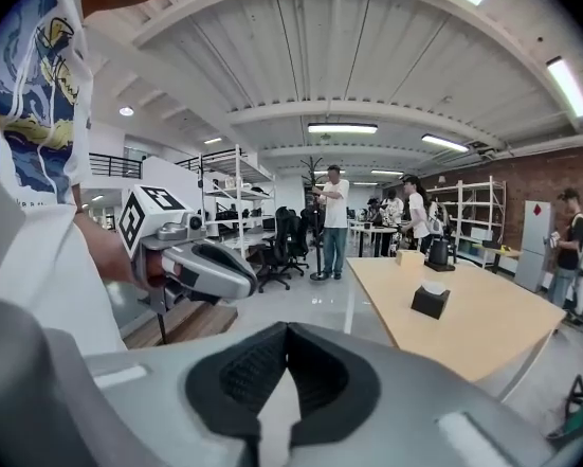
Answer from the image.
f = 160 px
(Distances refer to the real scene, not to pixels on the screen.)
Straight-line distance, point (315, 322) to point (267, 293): 2.7ft.
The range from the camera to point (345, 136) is 11.3ft.
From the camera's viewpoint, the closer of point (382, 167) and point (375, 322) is point (375, 322).
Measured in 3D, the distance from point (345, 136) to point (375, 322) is 12.7ft.
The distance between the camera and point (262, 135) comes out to 11.0ft.
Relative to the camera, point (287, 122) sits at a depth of 9.3ft.
